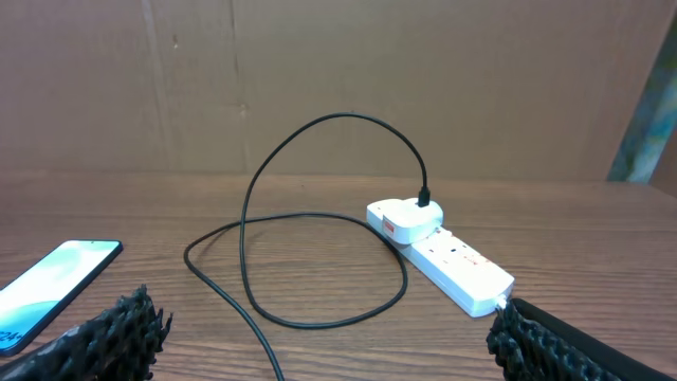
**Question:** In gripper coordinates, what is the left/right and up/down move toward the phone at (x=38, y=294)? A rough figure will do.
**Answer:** Left: 0.30 meters and down: 0.17 meters

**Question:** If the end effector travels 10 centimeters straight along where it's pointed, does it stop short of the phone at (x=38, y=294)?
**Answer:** Yep

